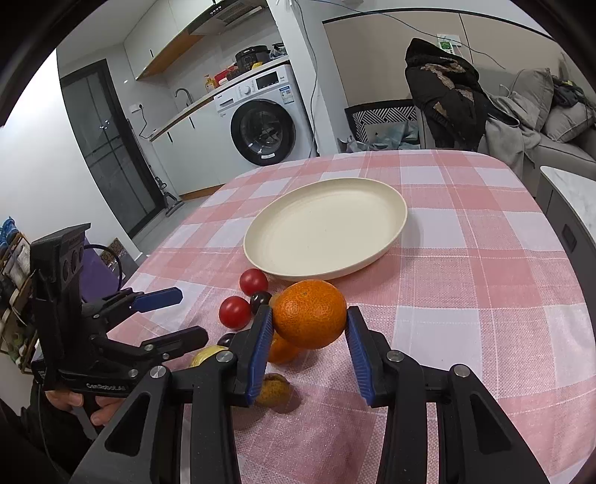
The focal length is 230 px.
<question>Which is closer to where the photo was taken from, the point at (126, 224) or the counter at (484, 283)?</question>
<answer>Measured from the camera, the closer of the point at (126, 224) and the counter at (484, 283) is the counter at (484, 283).</answer>
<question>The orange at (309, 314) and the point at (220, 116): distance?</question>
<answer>Between the orange at (309, 314) and the point at (220, 116), the distance is 193.1 cm.</answer>
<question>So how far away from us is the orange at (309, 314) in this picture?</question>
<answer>The range from the camera to the orange at (309, 314) is 11.1 cm.</answer>
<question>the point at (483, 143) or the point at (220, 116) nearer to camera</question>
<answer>From the camera's viewpoint, the closer of the point at (483, 143) and the point at (220, 116) is the point at (483, 143).</answer>
